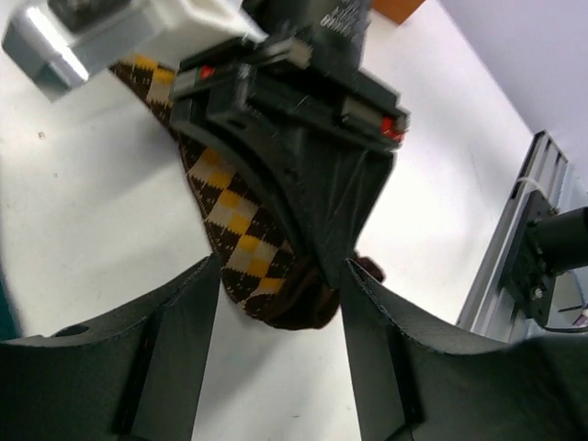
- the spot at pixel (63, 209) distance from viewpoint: 17.7 cm
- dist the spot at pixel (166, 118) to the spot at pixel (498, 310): 34.2 cm
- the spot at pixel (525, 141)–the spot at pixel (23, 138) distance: 63.2 cm
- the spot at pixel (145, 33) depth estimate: 11.6 cm
